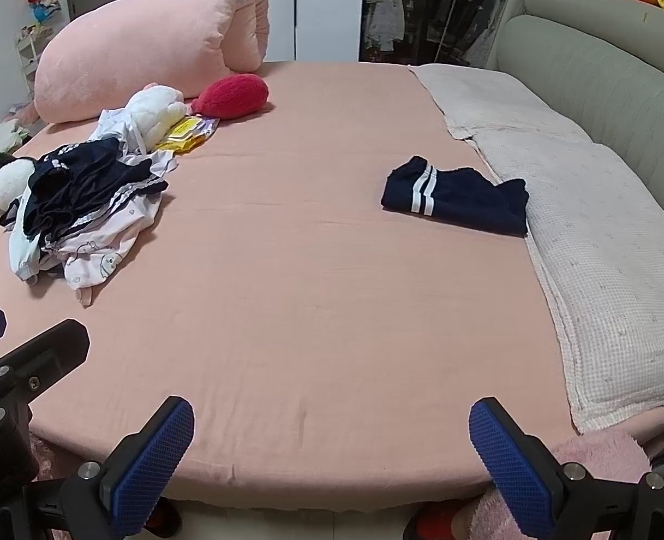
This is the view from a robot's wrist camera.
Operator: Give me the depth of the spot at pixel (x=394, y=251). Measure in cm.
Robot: 44.9cm
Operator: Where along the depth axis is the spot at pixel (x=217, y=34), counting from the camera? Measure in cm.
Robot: 72.4cm
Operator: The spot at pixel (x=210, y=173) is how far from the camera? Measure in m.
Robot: 0.575m
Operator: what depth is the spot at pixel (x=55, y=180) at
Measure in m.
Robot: 0.379m
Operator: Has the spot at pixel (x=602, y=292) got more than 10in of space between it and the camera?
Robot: yes
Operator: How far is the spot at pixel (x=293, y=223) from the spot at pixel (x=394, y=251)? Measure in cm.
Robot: 15.0cm
